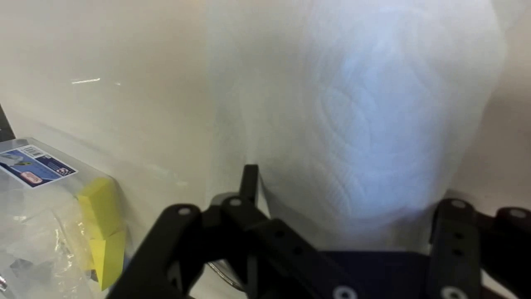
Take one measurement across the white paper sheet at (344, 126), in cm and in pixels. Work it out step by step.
True size ≈ 14.5 cm
Edge pixels: (217, 126), (478, 126)
Size in pixels = 478 − 217 = 261 px
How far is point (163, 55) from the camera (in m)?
0.206
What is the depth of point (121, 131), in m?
0.272
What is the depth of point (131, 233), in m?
0.353
